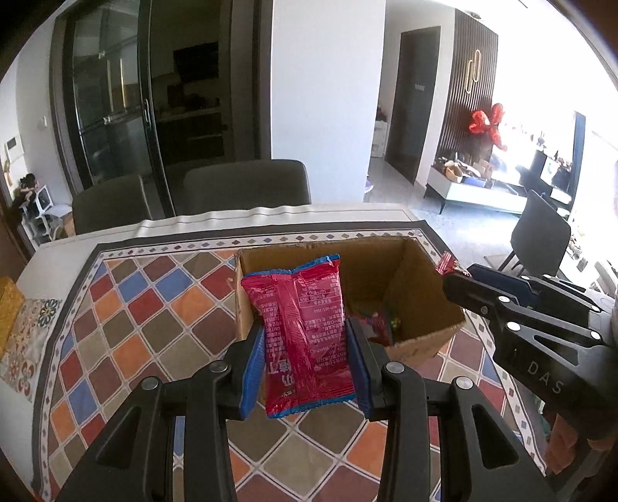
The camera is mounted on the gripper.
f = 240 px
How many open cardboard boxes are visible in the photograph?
One

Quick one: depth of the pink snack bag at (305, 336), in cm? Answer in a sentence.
It's roughly 11.1 cm from the lens.

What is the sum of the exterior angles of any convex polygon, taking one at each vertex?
The exterior angles of any convex polygon sum to 360 degrees.

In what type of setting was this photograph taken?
An indoor room, apparently a home

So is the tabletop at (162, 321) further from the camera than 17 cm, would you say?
Yes.

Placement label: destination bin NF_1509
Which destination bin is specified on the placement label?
NF_1509

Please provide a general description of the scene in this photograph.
A black gripper holds a shiny pink and red packet above an open cardboard box on a table with a colourful diamond-patterned covering. Another black gripper arm is visible on the right. Dark chairs, a glass-panelled door and a bright room with a low white cabinet appear in the background.

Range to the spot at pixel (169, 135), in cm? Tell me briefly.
Roughly 251.6 cm from the viewpoint.

